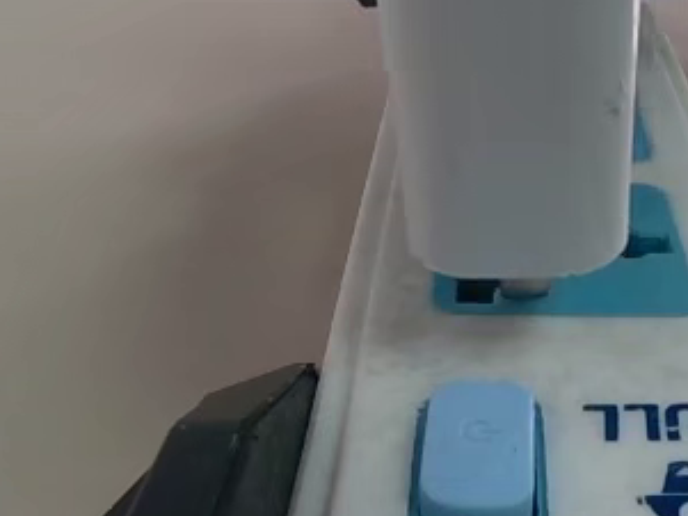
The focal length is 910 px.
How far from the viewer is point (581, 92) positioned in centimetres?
7.8

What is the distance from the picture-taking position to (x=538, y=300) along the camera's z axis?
110 millimetres

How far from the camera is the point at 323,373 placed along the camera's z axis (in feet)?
0.338

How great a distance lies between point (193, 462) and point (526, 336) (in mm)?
43

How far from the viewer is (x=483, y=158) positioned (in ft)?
0.277

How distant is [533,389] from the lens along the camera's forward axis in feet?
0.311

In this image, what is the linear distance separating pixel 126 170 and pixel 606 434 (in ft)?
0.479

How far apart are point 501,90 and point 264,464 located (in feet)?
0.130

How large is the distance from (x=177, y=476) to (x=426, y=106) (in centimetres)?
3.9

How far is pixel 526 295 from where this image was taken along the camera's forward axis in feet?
0.369

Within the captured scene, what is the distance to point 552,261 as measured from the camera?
0.092 metres

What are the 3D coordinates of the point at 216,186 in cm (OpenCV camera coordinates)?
(-2.7, -1.5, 20.3)

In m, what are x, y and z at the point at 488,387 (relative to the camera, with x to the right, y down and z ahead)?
(0.015, 0.013, 0.091)

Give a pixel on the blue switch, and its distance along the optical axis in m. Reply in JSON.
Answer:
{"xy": [474, 460], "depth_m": 0.082}

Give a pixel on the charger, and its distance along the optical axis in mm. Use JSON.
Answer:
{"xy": [513, 5], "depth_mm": 74}

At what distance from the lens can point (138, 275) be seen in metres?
0.177

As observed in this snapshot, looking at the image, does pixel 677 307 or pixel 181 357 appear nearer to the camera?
pixel 677 307

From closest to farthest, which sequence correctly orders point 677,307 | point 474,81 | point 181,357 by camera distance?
point 474,81, point 677,307, point 181,357

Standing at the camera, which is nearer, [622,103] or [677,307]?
[622,103]
